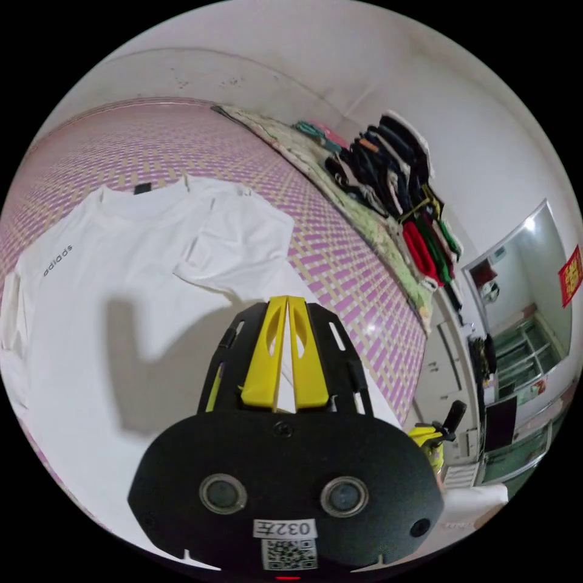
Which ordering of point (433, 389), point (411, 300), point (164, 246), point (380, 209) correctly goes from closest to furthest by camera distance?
point (164, 246) < point (411, 300) < point (380, 209) < point (433, 389)

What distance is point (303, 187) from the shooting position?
1.887ft

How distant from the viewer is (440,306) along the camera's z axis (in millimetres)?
1246

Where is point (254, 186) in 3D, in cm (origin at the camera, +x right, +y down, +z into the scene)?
(-10.7, -30.3, 40.0)

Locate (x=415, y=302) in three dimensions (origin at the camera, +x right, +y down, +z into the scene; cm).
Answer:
(46.3, 1.9, 54.9)

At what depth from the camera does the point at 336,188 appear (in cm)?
65.7

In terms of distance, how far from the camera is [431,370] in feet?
4.755

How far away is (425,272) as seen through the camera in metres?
0.557

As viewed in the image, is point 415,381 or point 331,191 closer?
point 415,381

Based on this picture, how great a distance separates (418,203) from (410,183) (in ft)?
1.112

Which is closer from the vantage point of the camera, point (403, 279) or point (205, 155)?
point (205, 155)

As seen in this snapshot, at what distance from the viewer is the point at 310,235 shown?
0.416 metres

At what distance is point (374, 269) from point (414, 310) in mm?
238

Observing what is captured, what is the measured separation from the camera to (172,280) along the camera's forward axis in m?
0.190

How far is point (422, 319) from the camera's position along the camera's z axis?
54.5 cm

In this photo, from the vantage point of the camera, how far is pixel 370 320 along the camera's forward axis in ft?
1.260

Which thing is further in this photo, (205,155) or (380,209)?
(380,209)

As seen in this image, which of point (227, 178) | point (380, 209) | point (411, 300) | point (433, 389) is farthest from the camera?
point (433, 389)

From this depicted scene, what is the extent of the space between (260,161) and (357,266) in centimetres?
53.4

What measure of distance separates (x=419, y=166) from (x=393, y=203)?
266 mm

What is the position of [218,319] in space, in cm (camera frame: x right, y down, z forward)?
(-9.5, 2.7, 20.5)

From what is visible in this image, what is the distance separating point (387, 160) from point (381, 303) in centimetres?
67.8

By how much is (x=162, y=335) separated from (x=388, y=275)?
67.5cm
